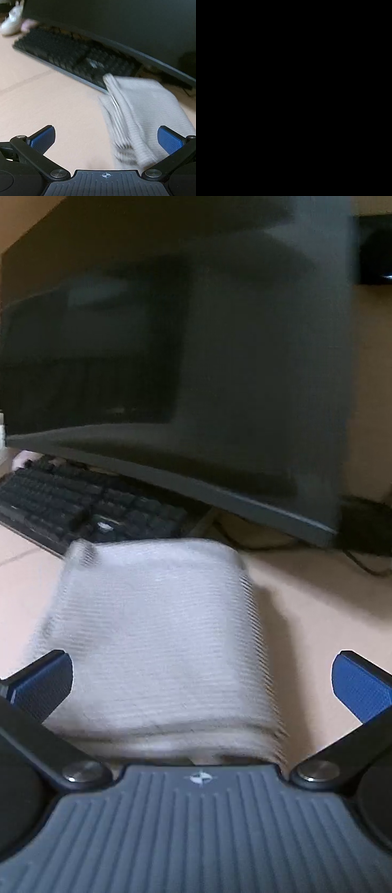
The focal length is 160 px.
- distance from camera to the dark monitor at (133,0)? Tell me briefly.
- It's roughly 0.314 meters from the lens.
- What is the depth value of the folded pale grey ribbed garment at (139,114)? Tell me briefly.
- 0.248 meters, roughly.
- Pixel (153,98) and pixel (104,10): which is further from the camera? Tell me briefly.
- Pixel (104,10) is more distant.
- Which is more close to camera, pixel (45,94) or pixel (88,48)? Tell me briefly.
- I'd say pixel (45,94).
- If you stretched a string from the dark monitor at (133,0) straight to the folded pale grey ribbed garment at (139,114), how long would it be? Tell me briefly.
- About 0.254 meters.
